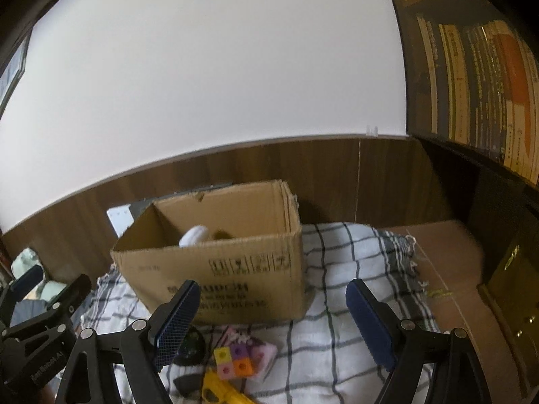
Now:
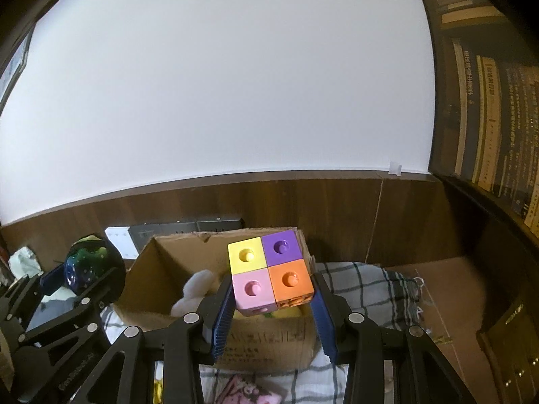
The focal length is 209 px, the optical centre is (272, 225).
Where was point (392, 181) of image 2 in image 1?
[370, 141]
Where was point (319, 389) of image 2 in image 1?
[316, 338]
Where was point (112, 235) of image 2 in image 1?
[113, 215]
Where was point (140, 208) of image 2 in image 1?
[139, 184]
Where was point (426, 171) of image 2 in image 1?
[404, 134]
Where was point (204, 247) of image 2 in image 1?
[199, 206]
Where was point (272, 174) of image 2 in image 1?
[258, 141]
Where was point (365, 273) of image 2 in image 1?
[354, 231]
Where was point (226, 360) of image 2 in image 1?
[219, 307]
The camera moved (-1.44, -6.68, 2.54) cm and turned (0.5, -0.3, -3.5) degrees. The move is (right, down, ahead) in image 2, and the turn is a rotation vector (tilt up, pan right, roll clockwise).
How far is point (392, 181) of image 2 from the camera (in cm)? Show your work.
Same point in image 1: (370, 141)
Lens distortion: too large to triangulate
Depth ≈ 31.0 cm
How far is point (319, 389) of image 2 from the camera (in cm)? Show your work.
Same point in image 1: (316, 338)
Lens distortion: too large to triangulate
Depth ≈ 21.1 cm
